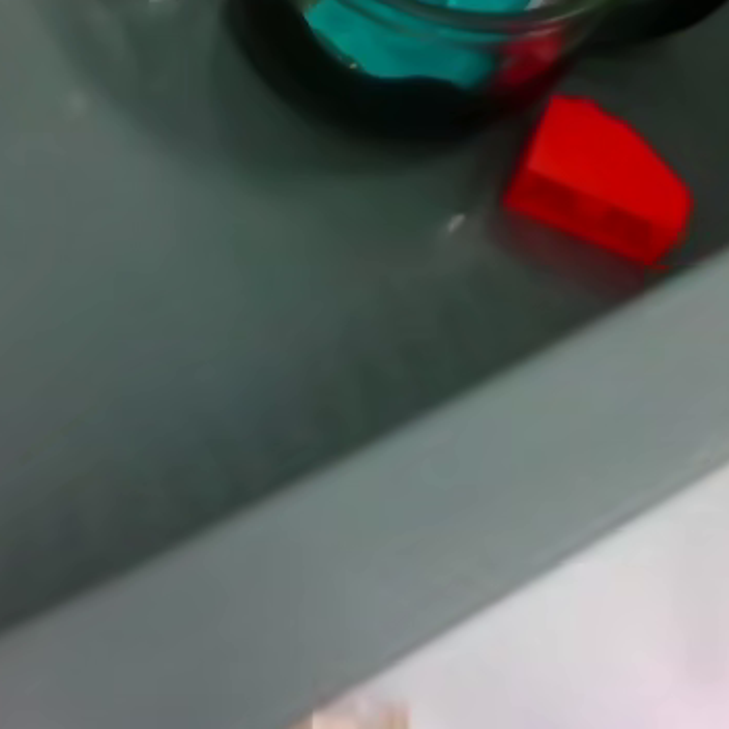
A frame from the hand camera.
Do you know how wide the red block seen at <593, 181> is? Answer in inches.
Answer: 1.3 in
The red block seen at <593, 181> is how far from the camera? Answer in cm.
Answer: 25.2 cm
